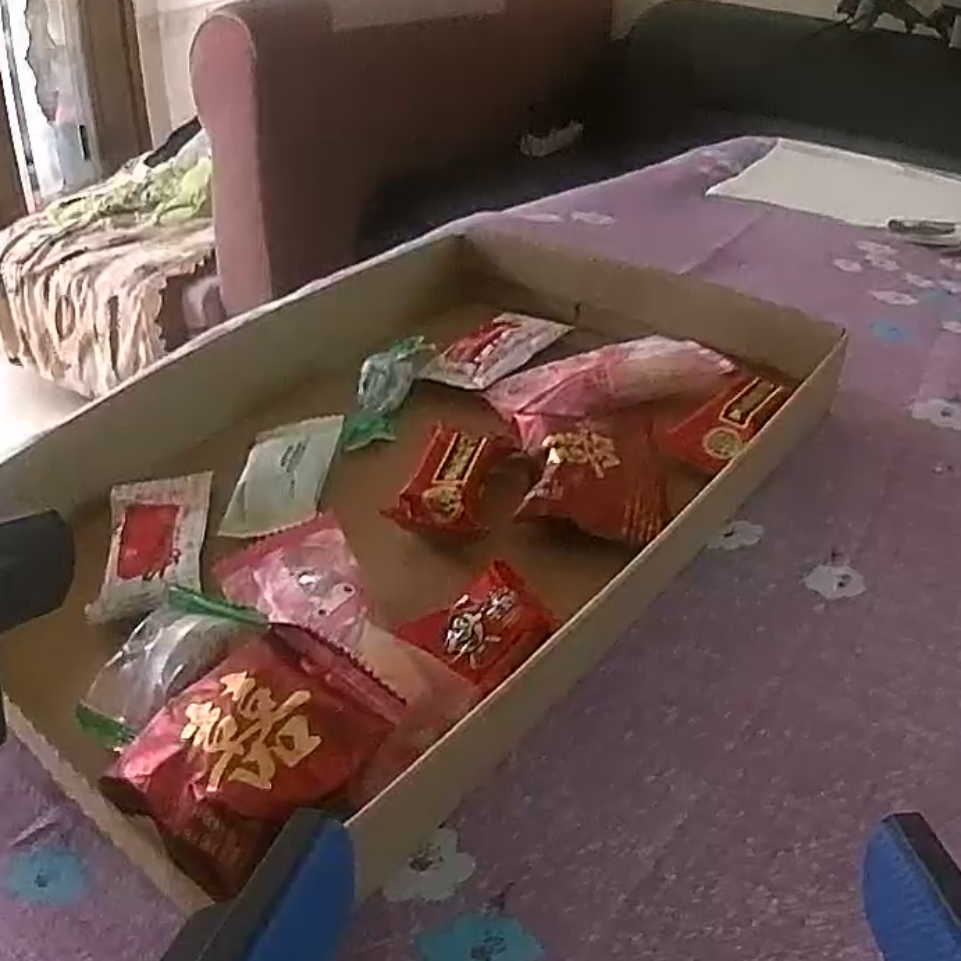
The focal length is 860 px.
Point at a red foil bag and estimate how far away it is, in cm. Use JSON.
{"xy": [598, 483], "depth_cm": 26.4}
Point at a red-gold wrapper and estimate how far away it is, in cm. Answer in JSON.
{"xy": [707, 438], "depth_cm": 30.0}
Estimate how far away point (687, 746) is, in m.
0.213
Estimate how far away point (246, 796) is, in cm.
17.1
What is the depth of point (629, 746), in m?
0.212
